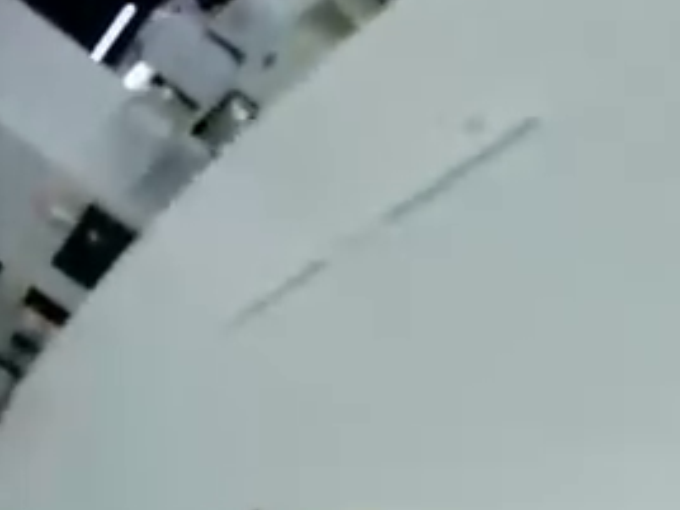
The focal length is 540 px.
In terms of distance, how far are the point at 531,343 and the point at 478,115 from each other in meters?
0.200

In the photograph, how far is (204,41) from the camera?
2.198m

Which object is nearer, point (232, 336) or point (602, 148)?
point (602, 148)

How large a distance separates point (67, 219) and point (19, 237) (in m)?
0.471

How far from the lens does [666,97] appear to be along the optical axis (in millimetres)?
218

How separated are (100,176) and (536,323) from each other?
110.63 inches

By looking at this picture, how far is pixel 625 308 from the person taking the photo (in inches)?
6.71

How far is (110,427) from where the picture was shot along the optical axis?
0.510 metres

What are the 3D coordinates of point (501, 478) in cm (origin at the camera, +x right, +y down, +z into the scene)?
(5.5, 7.5, 16.3)

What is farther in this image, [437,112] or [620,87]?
[437,112]

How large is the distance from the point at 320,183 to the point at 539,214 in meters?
0.275

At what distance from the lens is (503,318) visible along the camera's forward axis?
0.700ft

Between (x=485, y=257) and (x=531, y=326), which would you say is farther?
(x=485, y=257)

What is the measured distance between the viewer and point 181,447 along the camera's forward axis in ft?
1.159

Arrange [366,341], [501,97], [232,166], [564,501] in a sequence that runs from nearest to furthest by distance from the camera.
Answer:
[564,501], [366,341], [501,97], [232,166]

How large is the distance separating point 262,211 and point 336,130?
0.118 m

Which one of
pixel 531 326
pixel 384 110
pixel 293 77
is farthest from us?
pixel 293 77

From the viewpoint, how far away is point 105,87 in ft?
9.811

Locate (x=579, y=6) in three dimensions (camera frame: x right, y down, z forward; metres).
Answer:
(0.179, -0.191, 0.341)

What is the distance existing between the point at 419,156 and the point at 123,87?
128.30 inches

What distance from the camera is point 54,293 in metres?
2.955

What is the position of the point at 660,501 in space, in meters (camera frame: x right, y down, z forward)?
(0.091, 0.066, 0.117)

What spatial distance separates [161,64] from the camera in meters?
2.248
